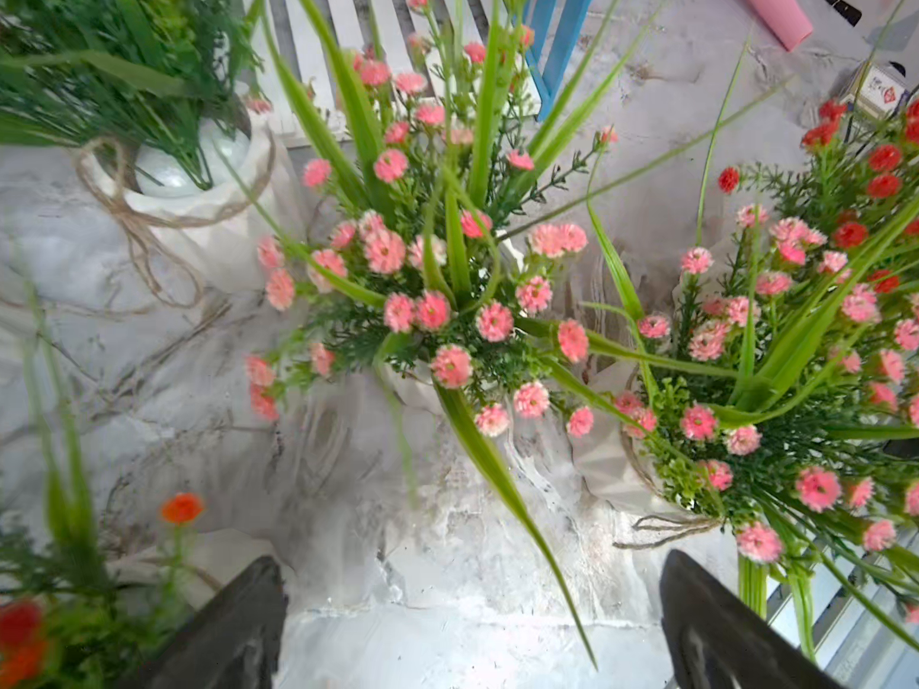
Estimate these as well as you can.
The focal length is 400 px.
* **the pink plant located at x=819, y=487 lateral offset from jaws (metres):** right: 0.09
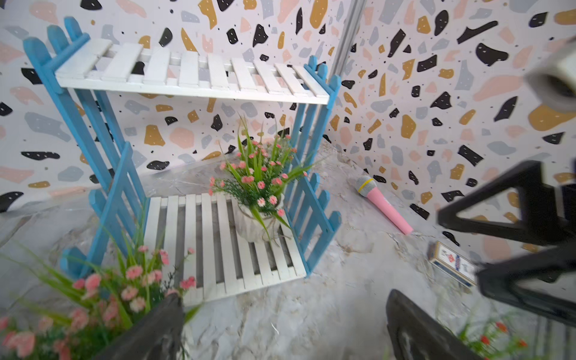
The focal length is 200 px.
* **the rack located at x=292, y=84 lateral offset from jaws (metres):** right: 0.01
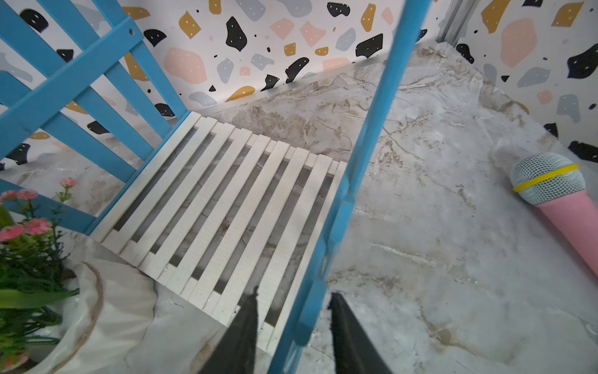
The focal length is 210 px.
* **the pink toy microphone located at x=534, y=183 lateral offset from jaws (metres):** right: 0.26
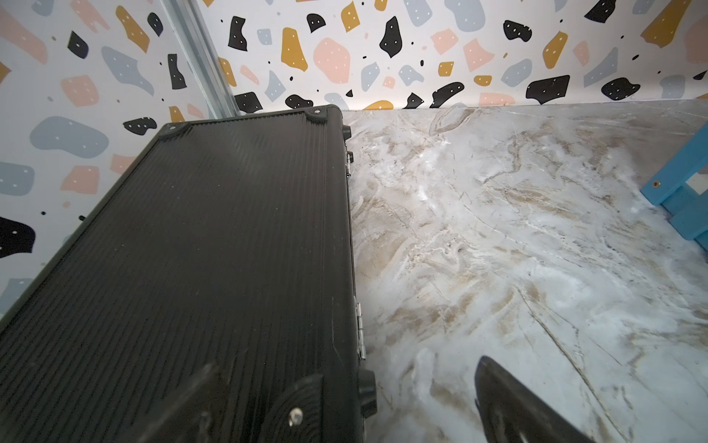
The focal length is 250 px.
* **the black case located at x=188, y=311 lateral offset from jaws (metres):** left: 0.09
